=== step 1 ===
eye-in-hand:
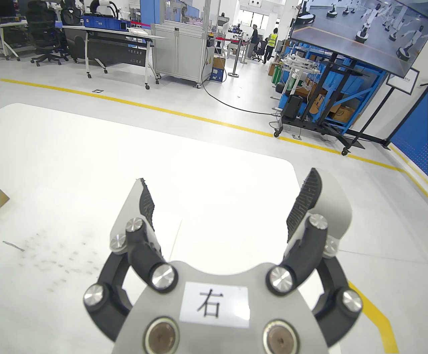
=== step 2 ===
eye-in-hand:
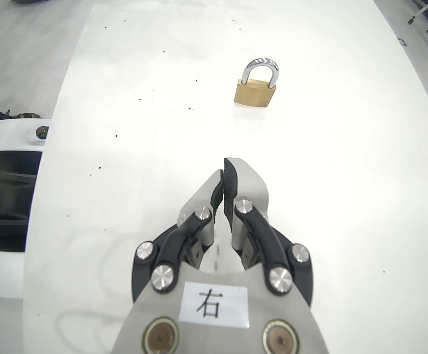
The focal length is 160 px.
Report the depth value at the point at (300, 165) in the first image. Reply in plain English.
As far as I can tell, the point at (300, 165) in the first image is 173.2 centimeters from the camera.
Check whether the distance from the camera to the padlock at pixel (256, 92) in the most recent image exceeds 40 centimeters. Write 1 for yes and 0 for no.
0
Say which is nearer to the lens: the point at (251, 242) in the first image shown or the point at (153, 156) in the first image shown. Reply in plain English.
Of the point at (153, 156) in the first image shown and the point at (251, 242) in the first image shown, the one nearer the lens is the point at (251, 242) in the first image shown.
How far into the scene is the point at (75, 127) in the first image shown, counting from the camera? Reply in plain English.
Looking through the camera, the point at (75, 127) in the first image shown is about 44.8 centimeters away.
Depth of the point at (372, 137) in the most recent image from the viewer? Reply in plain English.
Measured from the camera, the point at (372, 137) in the most recent image is 20.3 centimeters away.
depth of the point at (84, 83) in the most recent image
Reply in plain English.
Looking through the camera, the point at (84, 83) in the most recent image is about 21.1 centimeters away.
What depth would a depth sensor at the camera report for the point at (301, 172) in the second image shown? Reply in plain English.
The distance between the lens and the point at (301, 172) in the second image shown is 18.3 centimeters.
